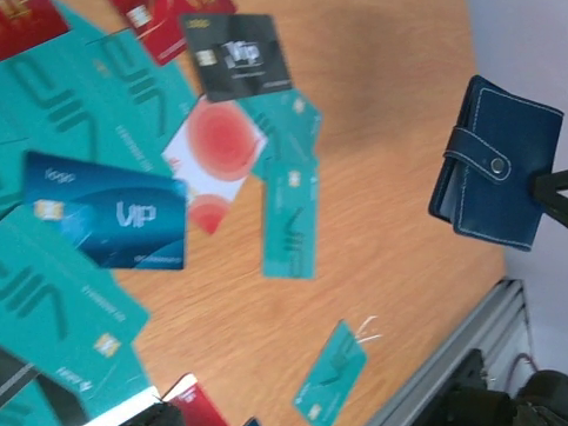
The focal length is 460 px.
1. To reach the blue VIP card @ 113,217, which way would the lone teal card @ 331,379 need to slide across the image, right or left?
A) left
B) right
A
2. Does the width of the blue VIP card @ 113,217 exceed 30 millimeters?
A) No
B) Yes
B
3. The lone teal card @ 331,379 doesn't move. Which direction in the frame, up or down, does the blue VIP card @ 113,217 have to travel to reach it?
A) down
B) up
A
4. The blue VIP card @ 113,217 is staying where it is; to get the lone teal card @ 331,379 there, must it go farther from the camera or closer to it?
A) farther
B) closer
B
